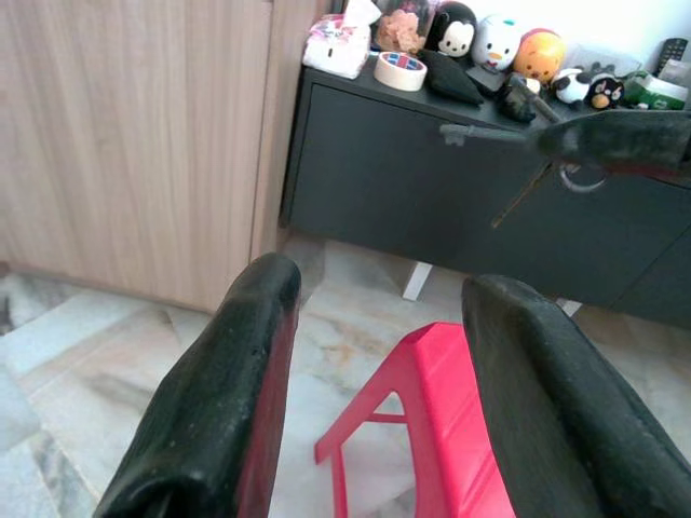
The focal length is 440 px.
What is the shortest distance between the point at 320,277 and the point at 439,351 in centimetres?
67.9

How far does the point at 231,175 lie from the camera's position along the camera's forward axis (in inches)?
26.46

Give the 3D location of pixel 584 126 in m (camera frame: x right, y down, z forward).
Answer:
(0.117, -0.066, 0.219)

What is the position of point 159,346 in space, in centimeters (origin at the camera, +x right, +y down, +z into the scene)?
(-39.6, 18.3, 90.9)

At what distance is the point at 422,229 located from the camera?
90.9 centimetres

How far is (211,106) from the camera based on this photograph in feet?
1.961

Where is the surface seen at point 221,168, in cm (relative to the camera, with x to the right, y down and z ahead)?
(-19.4, -13.6, 66.5)

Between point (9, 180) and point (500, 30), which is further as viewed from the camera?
point (500, 30)

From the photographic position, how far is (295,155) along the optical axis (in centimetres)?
82.3

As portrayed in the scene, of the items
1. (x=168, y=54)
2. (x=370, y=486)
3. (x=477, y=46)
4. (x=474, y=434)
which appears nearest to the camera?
(x=474, y=434)

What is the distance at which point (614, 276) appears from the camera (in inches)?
36.82

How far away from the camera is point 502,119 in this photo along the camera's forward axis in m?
0.778

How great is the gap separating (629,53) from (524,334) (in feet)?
4.077

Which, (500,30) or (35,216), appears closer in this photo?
(35,216)

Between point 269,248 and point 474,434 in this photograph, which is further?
point 269,248

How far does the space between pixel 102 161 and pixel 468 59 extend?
2.522ft

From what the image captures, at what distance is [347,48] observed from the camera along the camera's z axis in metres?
0.701

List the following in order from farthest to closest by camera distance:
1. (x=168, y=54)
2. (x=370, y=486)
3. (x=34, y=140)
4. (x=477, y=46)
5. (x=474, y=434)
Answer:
(x=477, y=46)
(x=370, y=486)
(x=34, y=140)
(x=168, y=54)
(x=474, y=434)

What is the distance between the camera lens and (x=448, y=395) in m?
0.466

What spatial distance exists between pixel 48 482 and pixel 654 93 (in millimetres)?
1427

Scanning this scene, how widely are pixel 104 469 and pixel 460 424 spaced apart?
2.038ft

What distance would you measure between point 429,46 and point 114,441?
99.5 cm

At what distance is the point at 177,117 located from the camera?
0.613 m
